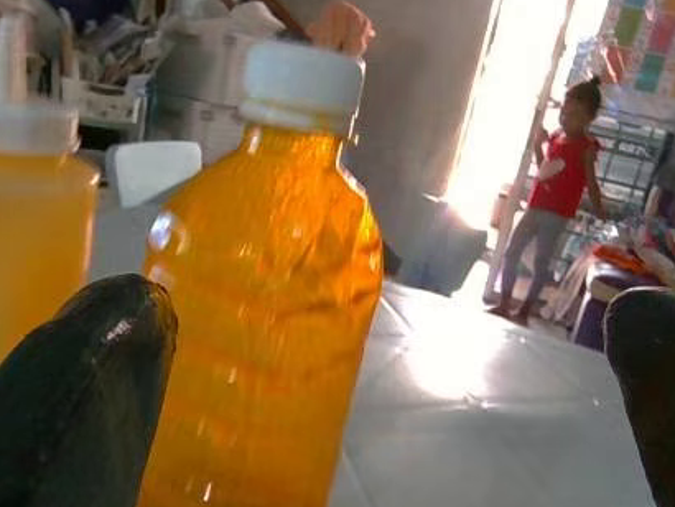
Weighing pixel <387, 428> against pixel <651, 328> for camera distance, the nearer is pixel <651, 328>.
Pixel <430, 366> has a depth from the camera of 49 centimeters.
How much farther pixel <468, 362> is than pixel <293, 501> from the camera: 34 centimeters.
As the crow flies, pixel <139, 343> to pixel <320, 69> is 10 centimeters.
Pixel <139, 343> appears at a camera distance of 8 centimeters.
